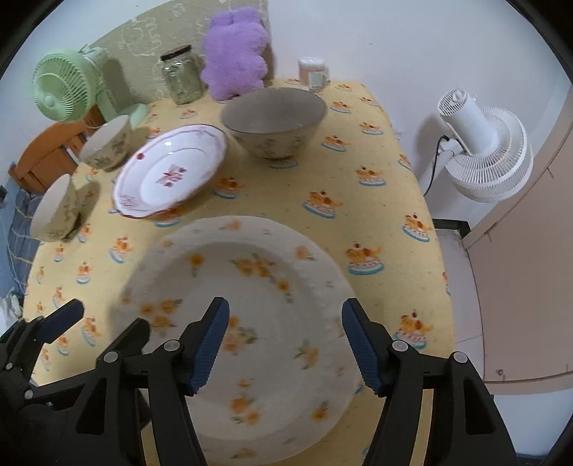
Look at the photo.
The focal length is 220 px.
Looking through the camera, the point at (x=332, y=242) is about 219 mm away.
Of the point at (x=150, y=317) and the point at (x=451, y=292), the camera is farther from the point at (x=451, y=292).
The image puts the point at (x=327, y=187) at a depth of 251 mm.
The point at (x=426, y=349) appears at a camera distance of 163 mm.
The point at (x=285, y=117) is at a depth of 267 mm.
Seen from the camera, the point at (x=351, y=239) lies at a depth of 219 mm.
The 3D distance between the point at (x=351, y=239) and the point at (x=285, y=117) comes to 188 mm.
